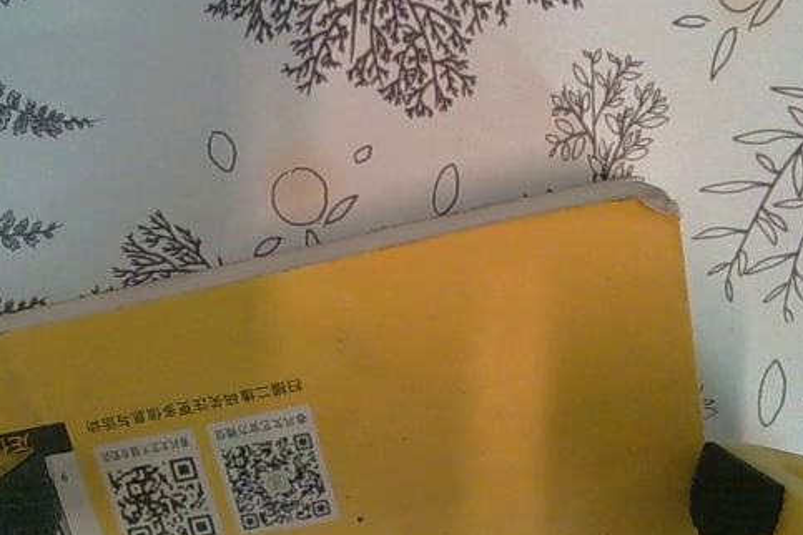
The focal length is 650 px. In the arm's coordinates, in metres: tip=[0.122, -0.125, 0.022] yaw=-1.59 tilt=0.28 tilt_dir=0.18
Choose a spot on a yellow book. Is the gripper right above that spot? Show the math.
Yellow book: pixel (409, 368)
Where the gripper would land: (372, 481)
Offset right in the picture ≈ 0.006 m
Offset up in the picture ≈ 0.018 m
Picture right, in the arm's axes = (cos(yaw), sin(yaw)) = (cos(-1.59), sin(-1.59)) = (-0.019, -1.000)
Picture up, in the arm's axes = (-sin(yaw), cos(yaw)) = (1.000, -0.019)
Move = offset right · picture right + offset up · picture up = 0.006 · (-0.019, -1.000) + 0.018 · (1.000, -0.019) = (0.018, -0.006) m
New position = tip + move = (0.122, -0.125) + (0.018, -0.006) = (0.140, -0.131) m
Distance to move = √(0.018² + (-0.006)²) = 0.019 m
Lined up (within 0.02 m)? 0.019 < 0.02, so yes
